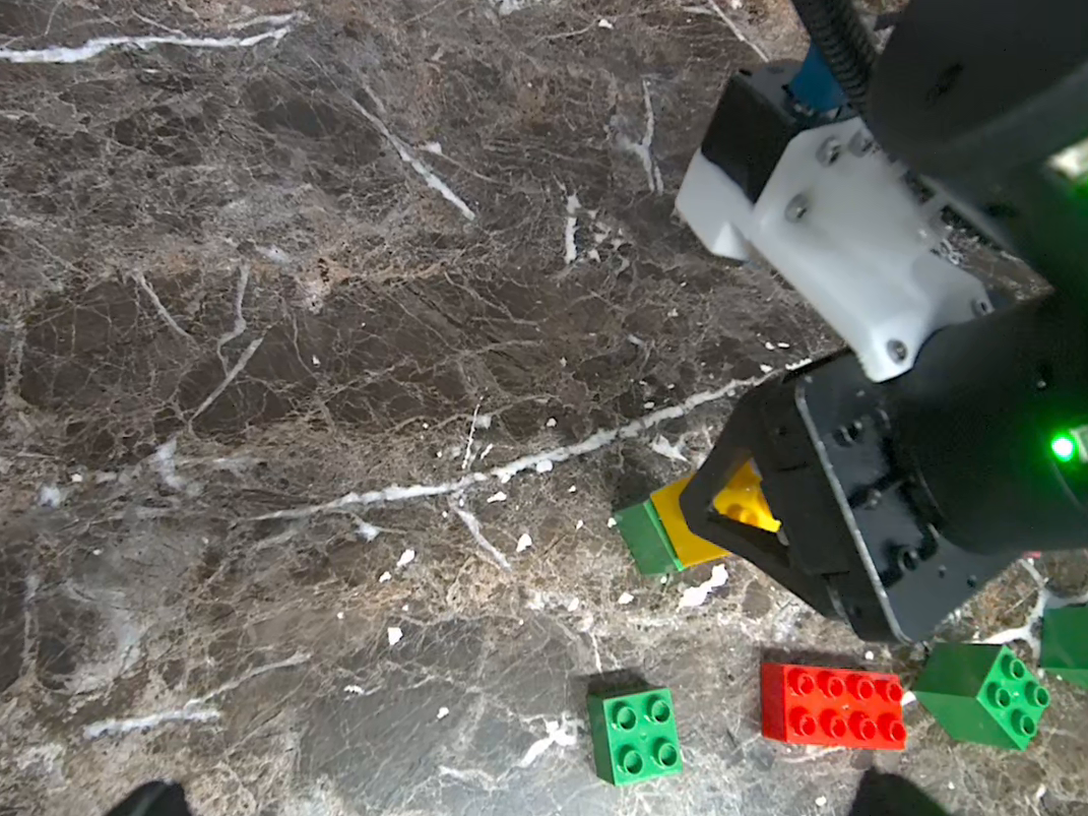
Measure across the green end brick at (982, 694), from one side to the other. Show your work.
True span ≈ 4.8 cm
Edges: (961, 740), (1004, 647)
Apparent span = √((1004 − 961)² + (740 − 647)²) = 102 px
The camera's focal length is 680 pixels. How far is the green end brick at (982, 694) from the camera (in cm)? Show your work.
Depth = focal length × true span ÷ apparent span = 680 × 4.8 ÷ 102 = 32.0 cm
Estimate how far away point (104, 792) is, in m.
0.250
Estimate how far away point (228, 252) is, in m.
0.313
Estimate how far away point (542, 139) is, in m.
0.375
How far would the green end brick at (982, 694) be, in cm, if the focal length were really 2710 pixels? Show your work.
Depth = focal length × true span ÷ apparent span = 2710 × 4.8 ÷ 102 = 127.5 cm
